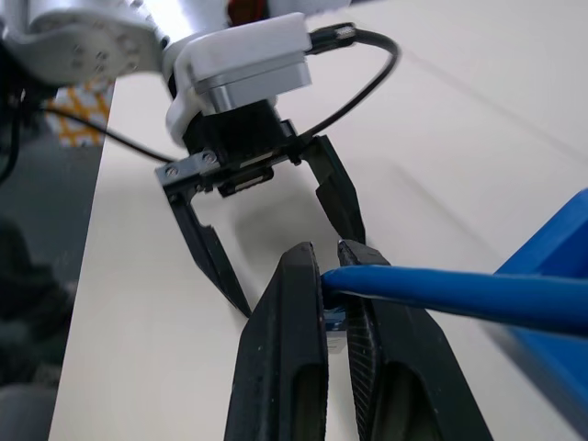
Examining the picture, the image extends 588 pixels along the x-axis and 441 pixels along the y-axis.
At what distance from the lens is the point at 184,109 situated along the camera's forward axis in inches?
6.99

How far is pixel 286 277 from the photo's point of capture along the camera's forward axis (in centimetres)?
7.6

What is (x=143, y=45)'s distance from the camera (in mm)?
207

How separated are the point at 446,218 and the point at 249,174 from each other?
0.494ft

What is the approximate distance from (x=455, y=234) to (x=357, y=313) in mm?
206

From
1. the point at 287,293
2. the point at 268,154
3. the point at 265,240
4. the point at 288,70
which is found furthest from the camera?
the point at 265,240

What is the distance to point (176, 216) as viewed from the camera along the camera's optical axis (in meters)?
0.188

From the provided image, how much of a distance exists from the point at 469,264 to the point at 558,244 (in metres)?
0.081

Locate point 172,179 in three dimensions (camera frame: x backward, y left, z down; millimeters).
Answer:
(-178, 57, -21)

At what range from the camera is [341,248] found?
0.298ft

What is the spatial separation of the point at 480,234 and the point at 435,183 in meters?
0.058

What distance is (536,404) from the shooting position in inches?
6.60

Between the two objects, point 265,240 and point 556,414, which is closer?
point 556,414

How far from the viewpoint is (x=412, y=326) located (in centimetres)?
6.5

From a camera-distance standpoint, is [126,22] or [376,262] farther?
[126,22]

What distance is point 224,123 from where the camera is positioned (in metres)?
0.183

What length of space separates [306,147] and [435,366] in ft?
0.547

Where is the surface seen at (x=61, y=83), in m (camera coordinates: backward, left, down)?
(-0.230, 0.146, -0.089)

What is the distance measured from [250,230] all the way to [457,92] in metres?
0.276

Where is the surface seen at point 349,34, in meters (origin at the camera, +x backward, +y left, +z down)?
(-0.162, -0.028, -0.085)

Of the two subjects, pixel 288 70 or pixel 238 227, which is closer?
pixel 288 70

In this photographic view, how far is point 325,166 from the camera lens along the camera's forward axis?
20.8cm

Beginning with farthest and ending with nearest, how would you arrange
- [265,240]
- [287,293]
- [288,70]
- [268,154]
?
[265,240] > [268,154] > [288,70] > [287,293]
